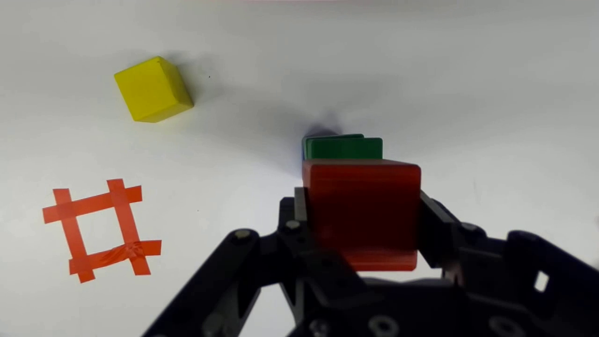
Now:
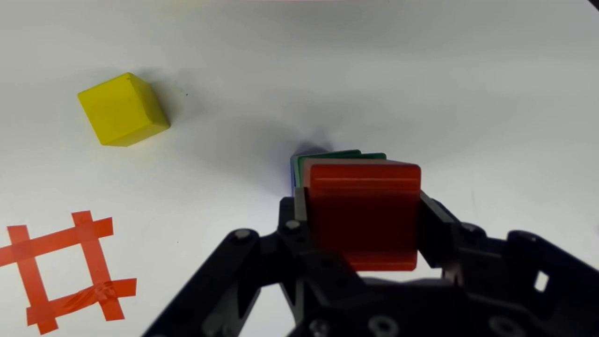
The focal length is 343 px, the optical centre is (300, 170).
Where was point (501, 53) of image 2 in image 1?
[513, 44]
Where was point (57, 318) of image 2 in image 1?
[94, 270]
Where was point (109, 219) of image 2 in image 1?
[139, 187]
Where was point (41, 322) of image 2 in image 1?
[81, 272]
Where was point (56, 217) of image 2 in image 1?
[94, 183]
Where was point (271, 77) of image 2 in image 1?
[287, 62]
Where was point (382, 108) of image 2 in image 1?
[391, 95]
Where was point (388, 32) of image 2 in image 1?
[401, 22]
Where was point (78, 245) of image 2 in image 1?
[112, 208]
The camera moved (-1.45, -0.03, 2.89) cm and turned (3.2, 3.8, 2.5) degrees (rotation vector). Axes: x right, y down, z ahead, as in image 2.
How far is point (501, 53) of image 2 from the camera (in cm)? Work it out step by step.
Same point in image 1: (513, 44)
Lens distortion: small
Without the rotation = (513, 44) rotated by (-3.2, -3.8, -2.5) degrees = (474, 61)
Shift in x = 474 - 501 = -27 px
Pixels from centre = 474 - 300 = 174 px
Depth = (focal length * move right - pixels from centre * move ahead) / shift = (343 * (-1.45) - 174 * 2.89) / (-27) = (-497.35 - 502.86) / (-27) = -1000.21 / (-27) = 37.0 cm
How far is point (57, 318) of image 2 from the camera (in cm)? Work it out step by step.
Same point in image 1: (94, 270)
Lens distortion: small
Without the rotation = (94, 270) rotated by (-3.2, -3.8, -2.5) degrees = (63, 306)
Shift in y = 306 - 318 = -12 px
Pixels from centre = 306 - 170 = 136 px
Depth = (focal length * move down - pixels from centre * move ahead) / shift = (343 * (-0.03) - 136 * 2.89) / (-12) = (-10.29 - 393.04) / (-12) = -403.33 / (-12) = 33.6 cm
